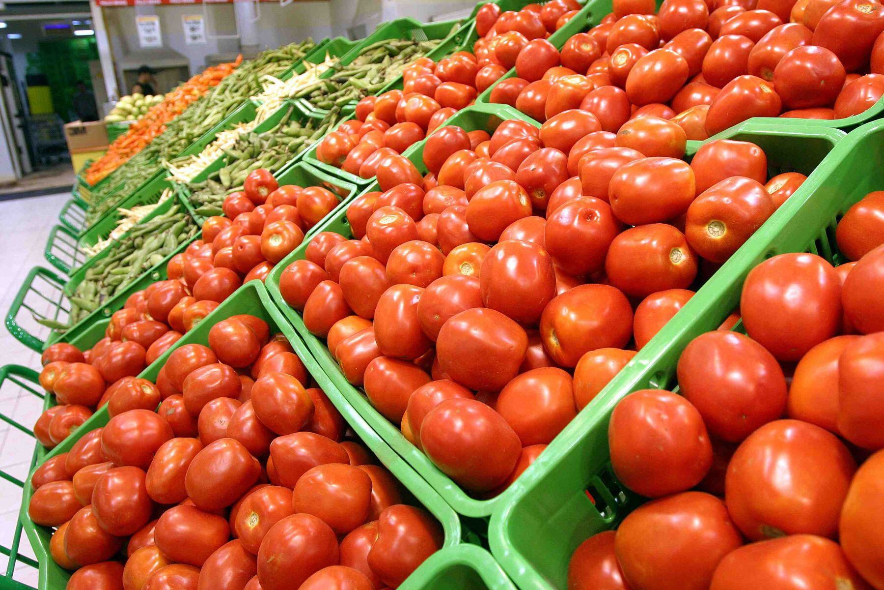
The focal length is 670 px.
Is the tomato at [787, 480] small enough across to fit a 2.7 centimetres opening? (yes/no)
No.
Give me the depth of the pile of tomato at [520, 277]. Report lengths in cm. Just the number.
47.6
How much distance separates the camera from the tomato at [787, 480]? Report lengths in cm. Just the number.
30.8
